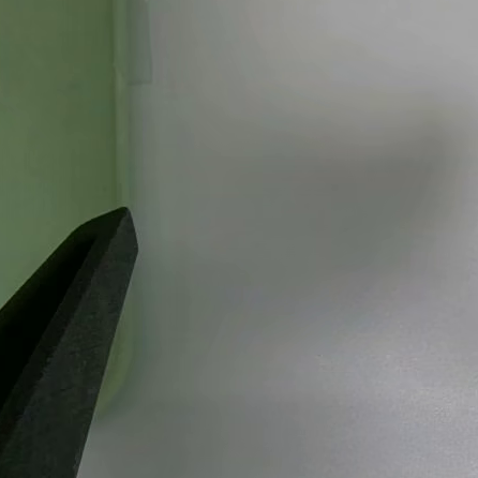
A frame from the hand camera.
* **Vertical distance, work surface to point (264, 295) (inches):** 0.0
